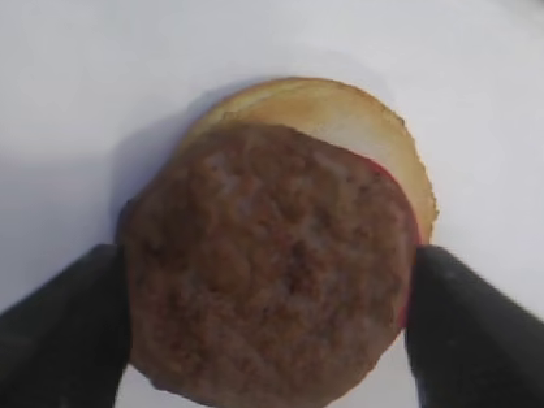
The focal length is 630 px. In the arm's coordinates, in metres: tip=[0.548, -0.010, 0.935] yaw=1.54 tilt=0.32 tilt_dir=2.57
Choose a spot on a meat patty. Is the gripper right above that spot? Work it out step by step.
Meat patty: at (268, 241)
Going straight down, the gripper lands at: (242, 238)
Error right in the image ≈ 0.007 m
Error up in the image ≈ -0.001 m
Image right, in the arm's axes = (cos(yaw), sin(yaw)) = (cos(1.54), sin(1.54)) = (0.031, 1.000)
Image up, in the arm's axes = (-sin(yaw), cos(yaw)) = (-1.000, 0.031)
Move = error right × image right + error up × image up = 0.007 × (0.031, 1.000) + (-0.001) × (-1.000, 0.031) = (0.001, 0.007) m
Target = tip + move = (0.548, -0.010) + (0.001, 0.007) = (0.549, -0.003) m
Distance to move = √(0.001² + 0.007²) = 0.007 m
Lined up (within 0.02 m)? 0.007 < 0.02, so yes
